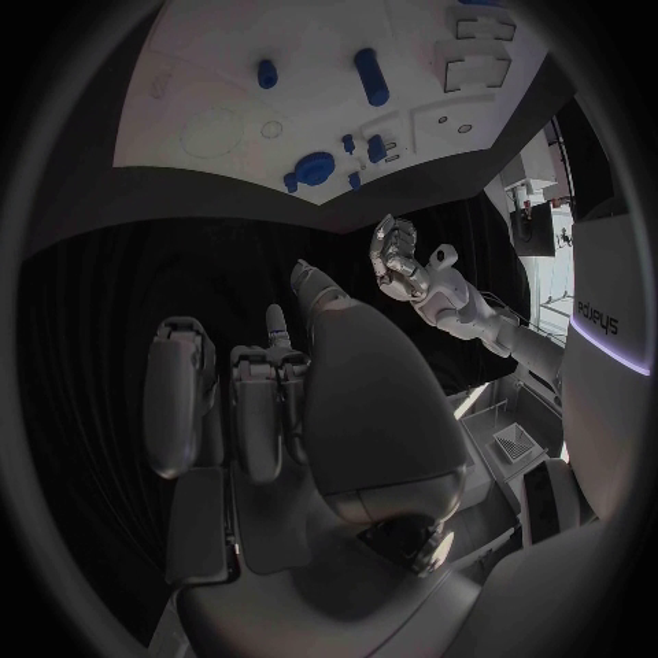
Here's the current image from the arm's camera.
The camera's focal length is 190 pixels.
So how far away from us is the spot at pixel <357, 214> in this picture? Answer in a sentence.

The spot at pixel <357, 214> is at a depth of 580 mm.

Between the spot at pixel <422, 203> and the spot at pixel <418, 336>, what's closest to the camera? Answer in a sentence.

Comparing the spot at pixel <422, 203> with the spot at pixel <418, 336>, the nearer to the camera is the spot at pixel <422, 203>.

For the log: distance between the spot at pixel <422, 203> and the spot at pixel <357, 214>? Answer in a sentence.

The spot at pixel <422, 203> and the spot at pixel <357, 214> are 262 mm apart.

Which is the more distant of the spot at pixel <457, 352> and the spot at pixel <362, 155>? Answer in a sentence.

Depth comparison of the spot at pixel <457, 352> and the spot at pixel <362, 155>: the farther is the spot at pixel <457, 352>.

Is the spot at pixel <266, 155> nearer to the point the photo was taken from than the spot at pixel <414, 325>? Answer yes or no.

Yes.

Between the spot at pixel <457, 352> and the spot at pixel <266, 155>, what's the distance? Answer in a sentence.

A straight line from the spot at pixel <457, 352> to the spot at pixel <266, 155> would be 1393 mm long.

